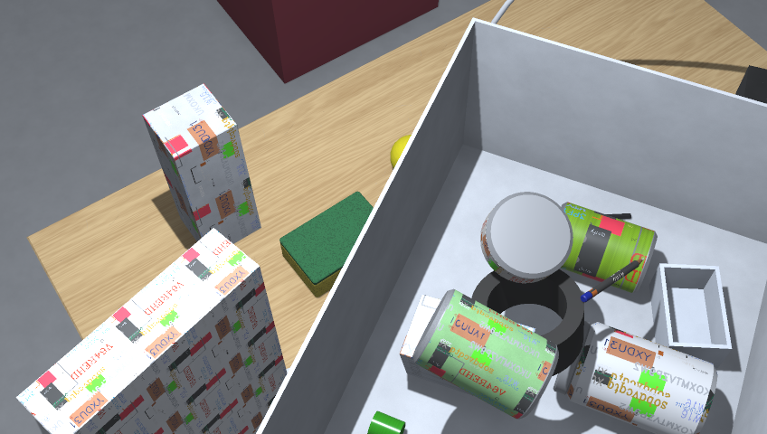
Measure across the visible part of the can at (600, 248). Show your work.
True span: about 7.1 cm
Edges: (590, 278), (611, 217)
Span in pixels = sqrt((611 - 590)^2 + (278 - 217)^2) = 65 px
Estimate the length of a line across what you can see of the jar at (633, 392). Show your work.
True span: about 8.4 cm
Edges: (623, 421), (651, 341)
Span in pixels = sqrt((651 - 623)^2 + (421 - 341)^2) = 85 px
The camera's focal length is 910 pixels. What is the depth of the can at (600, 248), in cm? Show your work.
Distance = focal length * true span / span in pixels = 910 * 7.1 / 65 = 99.4 cm
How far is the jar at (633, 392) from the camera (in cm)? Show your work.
Distance = focal length * true span / span in pixels = 910 * 8.4 / 85 = 89.9 cm
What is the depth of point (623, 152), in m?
1.045
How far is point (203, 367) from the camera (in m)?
0.733
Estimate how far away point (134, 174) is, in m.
2.073
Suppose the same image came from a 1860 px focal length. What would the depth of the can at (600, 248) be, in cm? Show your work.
Distance = focal length * true span / span in pixels = 1860 * 7.1 / 65 = 203.2 cm
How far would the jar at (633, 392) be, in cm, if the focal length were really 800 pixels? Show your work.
Distance = focal length * true span / span in pixels = 800 * 8.4 / 85 = 79.1 cm
